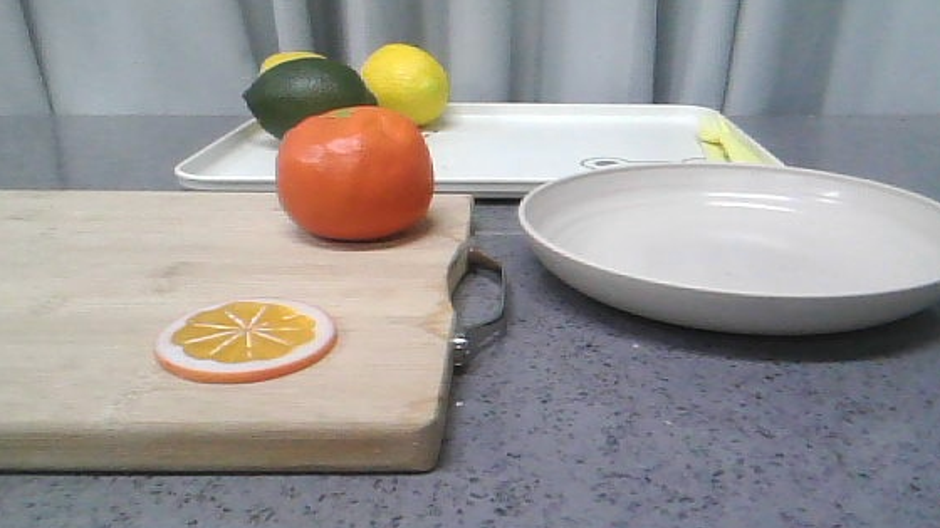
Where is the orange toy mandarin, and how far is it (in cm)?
(348, 171), 34.3 cm
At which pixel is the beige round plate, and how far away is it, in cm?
(853, 243), 40.6 cm
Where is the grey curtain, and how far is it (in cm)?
(64, 22), 74.1 cm
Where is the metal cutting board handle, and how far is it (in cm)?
(469, 258), 38.0 cm
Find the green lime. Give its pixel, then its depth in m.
(286, 93), 0.575 m
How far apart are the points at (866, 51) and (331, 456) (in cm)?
74.5
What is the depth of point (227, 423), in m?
0.230
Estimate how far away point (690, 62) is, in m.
0.749
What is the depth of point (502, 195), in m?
0.486
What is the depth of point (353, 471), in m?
0.234
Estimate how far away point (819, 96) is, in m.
0.817
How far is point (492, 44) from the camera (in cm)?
73.9
